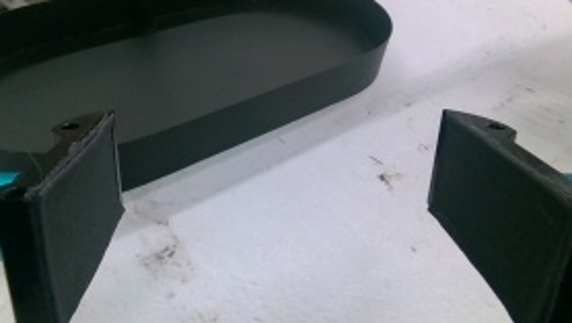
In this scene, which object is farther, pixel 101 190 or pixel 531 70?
pixel 531 70

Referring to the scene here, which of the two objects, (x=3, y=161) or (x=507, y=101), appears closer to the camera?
(x=3, y=161)

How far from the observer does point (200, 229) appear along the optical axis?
199 mm

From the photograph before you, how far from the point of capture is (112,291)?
0.170 metres

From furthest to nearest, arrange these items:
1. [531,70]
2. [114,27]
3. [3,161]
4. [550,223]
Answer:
[531,70], [114,27], [3,161], [550,223]

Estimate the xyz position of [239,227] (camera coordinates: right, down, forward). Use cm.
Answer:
(-2.1, 3.0, 20.3)

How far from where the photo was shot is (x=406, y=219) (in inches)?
8.74

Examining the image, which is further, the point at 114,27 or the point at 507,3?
the point at 507,3

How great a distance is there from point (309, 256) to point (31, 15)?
229 millimetres

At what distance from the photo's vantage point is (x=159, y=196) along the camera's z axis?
0.685 ft

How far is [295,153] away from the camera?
24.5cm

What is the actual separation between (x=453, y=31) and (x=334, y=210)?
0.814ft

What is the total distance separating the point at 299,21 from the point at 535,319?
1.036 feet

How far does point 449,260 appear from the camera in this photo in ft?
0.681

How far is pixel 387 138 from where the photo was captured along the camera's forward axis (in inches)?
10.48

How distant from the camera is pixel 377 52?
28.2cm

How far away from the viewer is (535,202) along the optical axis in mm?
81

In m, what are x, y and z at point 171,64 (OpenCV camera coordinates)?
(-0.077, -0.065, 0.292)

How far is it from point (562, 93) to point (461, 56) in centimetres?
7.1

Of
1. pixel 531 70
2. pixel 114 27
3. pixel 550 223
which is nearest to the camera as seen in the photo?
pixel 550 223

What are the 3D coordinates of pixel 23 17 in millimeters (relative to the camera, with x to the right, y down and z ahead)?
(-168, -92, 263)

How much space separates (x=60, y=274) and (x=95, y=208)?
18 millimetres

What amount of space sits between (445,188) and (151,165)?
0.456ft
